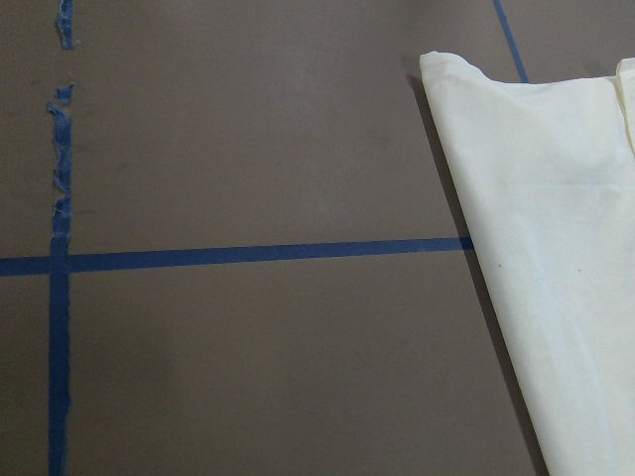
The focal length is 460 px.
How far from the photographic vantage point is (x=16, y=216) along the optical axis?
0.251 metres

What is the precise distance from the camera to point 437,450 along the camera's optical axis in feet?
0.944

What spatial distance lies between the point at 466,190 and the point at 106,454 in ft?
0.990

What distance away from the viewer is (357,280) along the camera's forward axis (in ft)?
1.015

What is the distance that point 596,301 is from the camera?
0.371m

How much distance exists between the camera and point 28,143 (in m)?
0.266

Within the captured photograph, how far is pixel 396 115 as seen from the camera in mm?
373

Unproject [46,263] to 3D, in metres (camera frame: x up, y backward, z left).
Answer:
(-0.012, -0.248, 0.146)

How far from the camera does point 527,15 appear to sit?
0.488 metres

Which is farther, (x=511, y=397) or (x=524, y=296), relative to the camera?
(x=524, y=296)

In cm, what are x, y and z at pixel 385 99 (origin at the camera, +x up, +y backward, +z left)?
(11.5, -37.5, -5.5)

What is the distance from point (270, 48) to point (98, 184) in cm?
16.8

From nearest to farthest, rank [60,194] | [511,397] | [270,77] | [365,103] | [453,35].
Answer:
[60,194] < [511,397] < [270,77] < [365,103] < [453,35]

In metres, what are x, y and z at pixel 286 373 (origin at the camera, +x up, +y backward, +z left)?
(-0.078, -0.272, 0.019)

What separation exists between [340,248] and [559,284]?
0.598ft

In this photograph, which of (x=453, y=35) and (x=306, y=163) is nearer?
(x=306, y=163)

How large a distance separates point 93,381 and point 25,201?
0.106 metres

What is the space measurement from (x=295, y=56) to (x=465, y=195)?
0.173m

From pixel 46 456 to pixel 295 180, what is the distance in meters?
0.209

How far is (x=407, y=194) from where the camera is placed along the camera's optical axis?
1.145ft

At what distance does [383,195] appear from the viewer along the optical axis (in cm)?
34.1

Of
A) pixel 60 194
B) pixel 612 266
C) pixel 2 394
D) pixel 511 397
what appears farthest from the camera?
pixel 612 266

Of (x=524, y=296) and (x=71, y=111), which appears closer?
(x=71, y=111)
